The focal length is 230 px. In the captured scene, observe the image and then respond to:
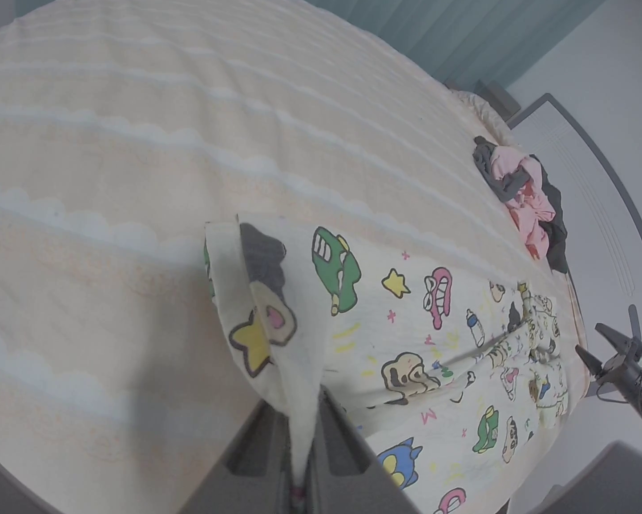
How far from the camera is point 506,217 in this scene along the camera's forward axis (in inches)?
16.93

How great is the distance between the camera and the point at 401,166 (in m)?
0.253

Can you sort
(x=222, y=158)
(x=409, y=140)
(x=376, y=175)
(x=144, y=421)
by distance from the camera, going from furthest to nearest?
(x=409, y=140) → (x=376, y=175) → (x=222, y=158) → (x=144, y=421)

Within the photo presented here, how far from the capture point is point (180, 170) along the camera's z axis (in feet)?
0.401

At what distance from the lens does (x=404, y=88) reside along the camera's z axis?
18.07 inches

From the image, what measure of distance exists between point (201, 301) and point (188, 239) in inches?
1.34

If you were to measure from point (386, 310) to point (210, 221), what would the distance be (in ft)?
0.390

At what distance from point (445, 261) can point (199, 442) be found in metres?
0.241

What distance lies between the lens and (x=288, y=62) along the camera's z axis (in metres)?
0.250

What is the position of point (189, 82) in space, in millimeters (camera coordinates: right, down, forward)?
(-112, -157, 156)

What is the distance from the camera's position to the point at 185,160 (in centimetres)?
12.6

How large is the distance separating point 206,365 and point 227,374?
1.1 centimetres

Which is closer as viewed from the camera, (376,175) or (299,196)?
(299,196)

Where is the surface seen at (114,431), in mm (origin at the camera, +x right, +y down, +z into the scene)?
(-85, 73, 58)

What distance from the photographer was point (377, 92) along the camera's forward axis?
345mm

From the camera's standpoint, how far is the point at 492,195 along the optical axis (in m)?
0.428

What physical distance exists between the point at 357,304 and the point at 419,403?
7.6cm

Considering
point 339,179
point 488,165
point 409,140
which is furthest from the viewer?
point 488,165

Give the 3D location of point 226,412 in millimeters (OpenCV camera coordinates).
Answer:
(-41, 70, 85)

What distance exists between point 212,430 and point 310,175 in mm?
173

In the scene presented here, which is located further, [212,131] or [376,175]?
[376,175]

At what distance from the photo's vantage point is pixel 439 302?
0.174 m
